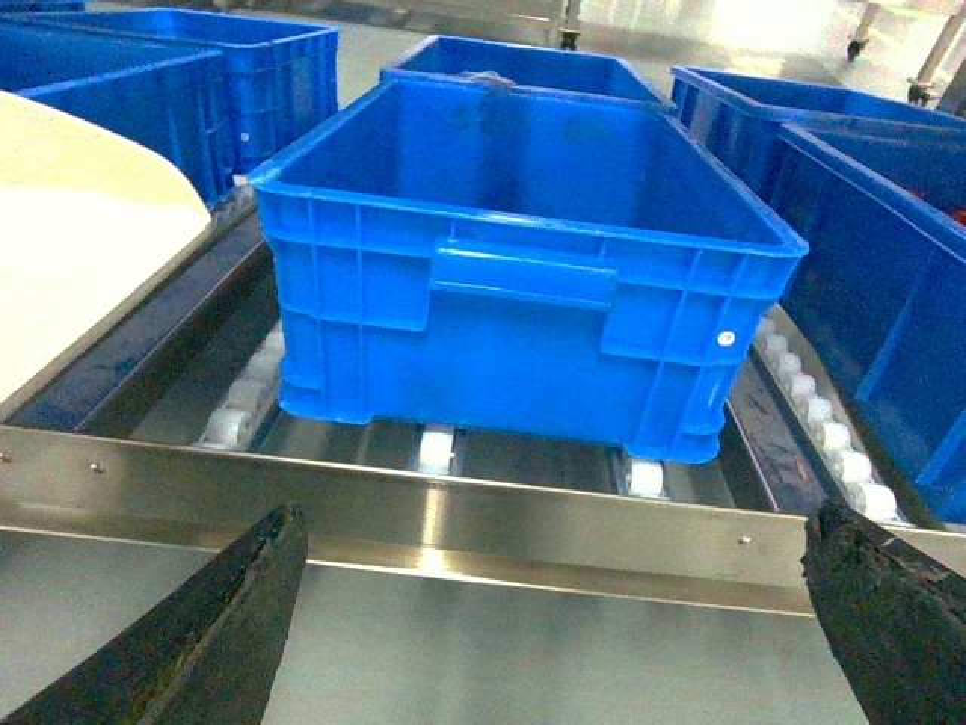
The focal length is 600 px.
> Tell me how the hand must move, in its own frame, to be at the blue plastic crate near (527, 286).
Right by 0.5 inches; down by 2.1 inches; forward by 9.4 inches.
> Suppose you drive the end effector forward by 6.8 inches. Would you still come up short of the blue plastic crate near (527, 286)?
Yes.
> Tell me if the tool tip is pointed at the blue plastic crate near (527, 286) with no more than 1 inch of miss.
No.
